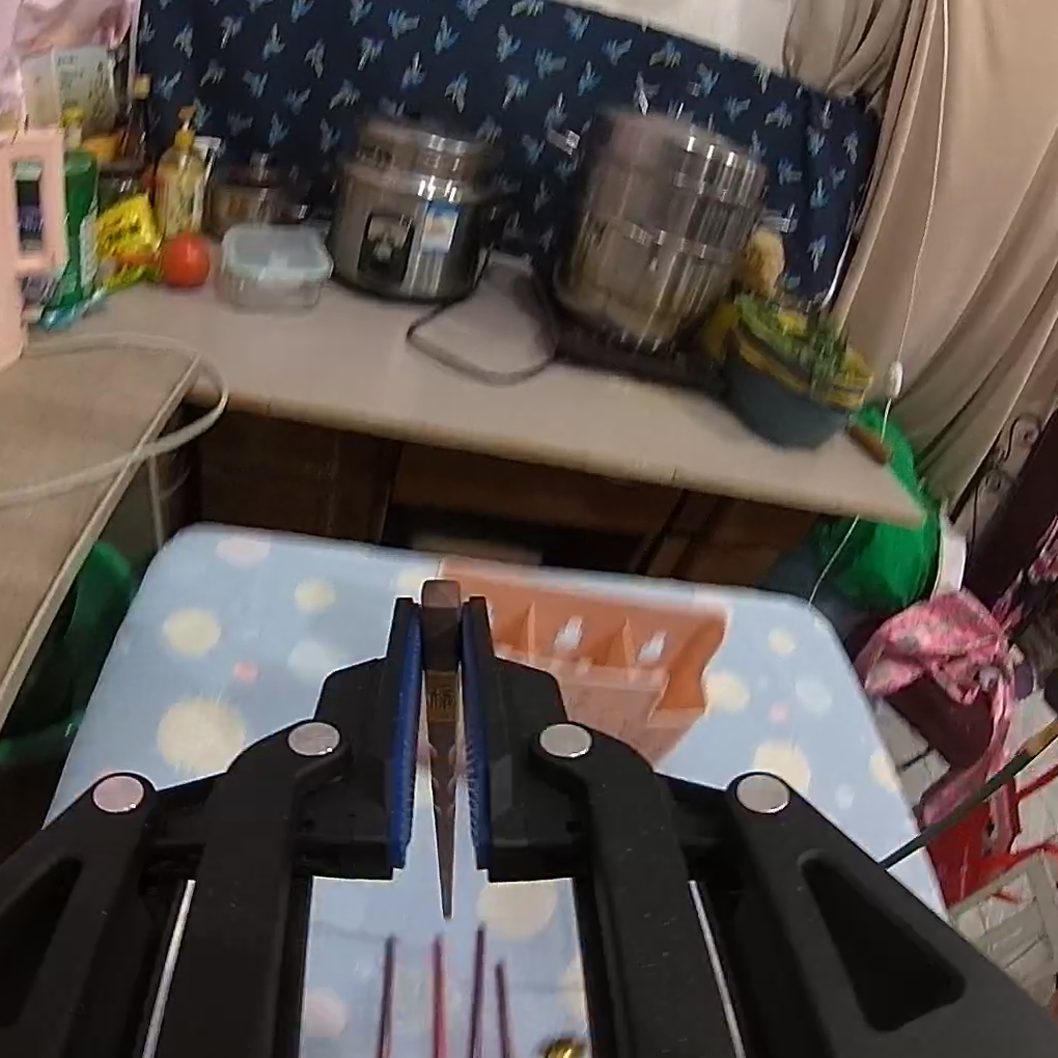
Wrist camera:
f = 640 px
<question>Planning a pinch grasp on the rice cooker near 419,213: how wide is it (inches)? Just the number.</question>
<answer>9.5</answer>
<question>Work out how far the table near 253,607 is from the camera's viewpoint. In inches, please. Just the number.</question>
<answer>19.4</answer>
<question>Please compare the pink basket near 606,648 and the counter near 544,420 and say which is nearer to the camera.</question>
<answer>pink basket</answer>
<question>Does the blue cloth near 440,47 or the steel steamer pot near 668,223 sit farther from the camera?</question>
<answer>blue cloth</answer>
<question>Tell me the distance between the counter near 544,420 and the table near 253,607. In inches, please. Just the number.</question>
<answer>16.3</answer>
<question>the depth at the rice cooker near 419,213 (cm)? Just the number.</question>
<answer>85.2</answer>
